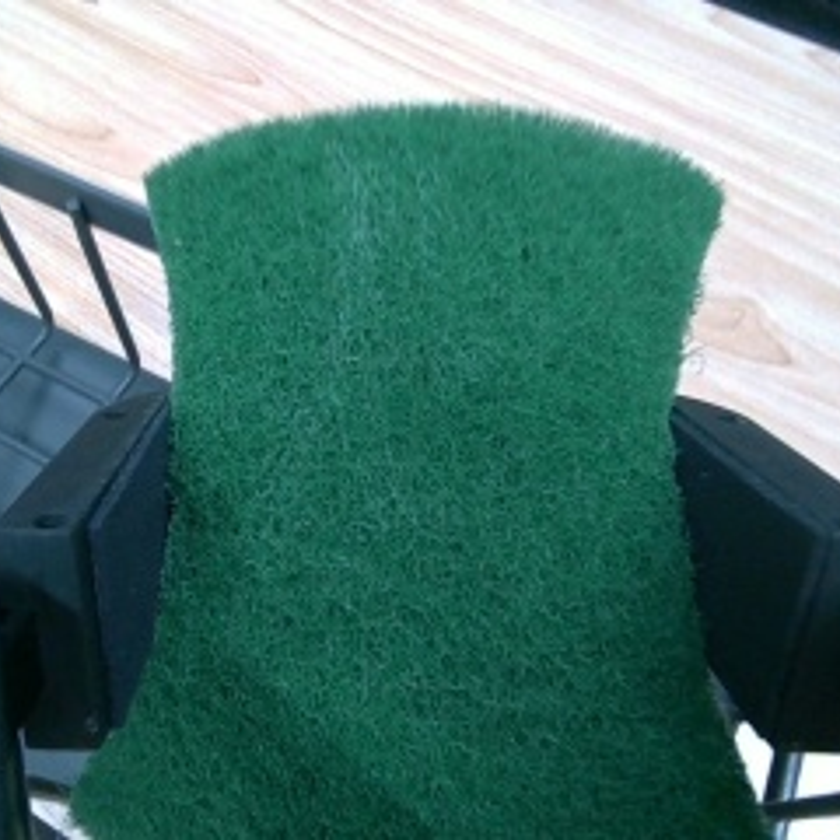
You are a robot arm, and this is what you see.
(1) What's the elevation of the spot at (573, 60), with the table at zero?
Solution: 0.0 cm
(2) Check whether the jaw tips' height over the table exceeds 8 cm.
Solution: Yes
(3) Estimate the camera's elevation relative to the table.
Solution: 20.2 cm
